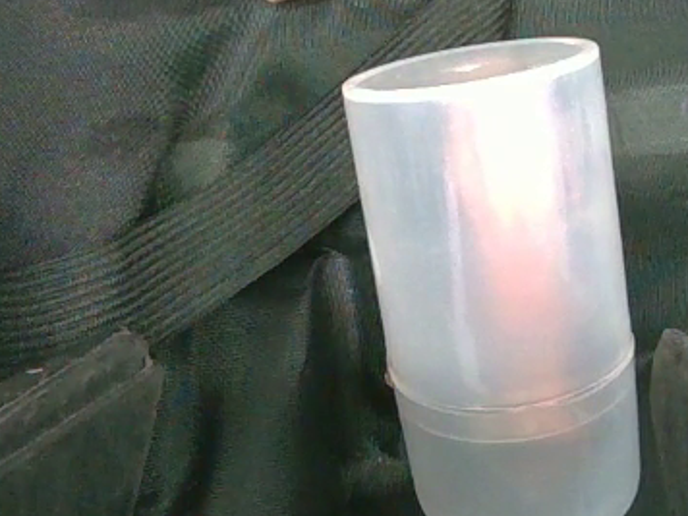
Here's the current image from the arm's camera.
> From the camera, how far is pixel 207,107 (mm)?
~209 mm
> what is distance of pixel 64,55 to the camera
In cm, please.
~17.3 cm
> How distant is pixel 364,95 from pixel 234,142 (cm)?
~6.5 cm
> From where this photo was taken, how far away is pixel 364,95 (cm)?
~14.9 cm
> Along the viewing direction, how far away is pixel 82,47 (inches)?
~7.0 in
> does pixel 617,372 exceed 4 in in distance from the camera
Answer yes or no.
yes
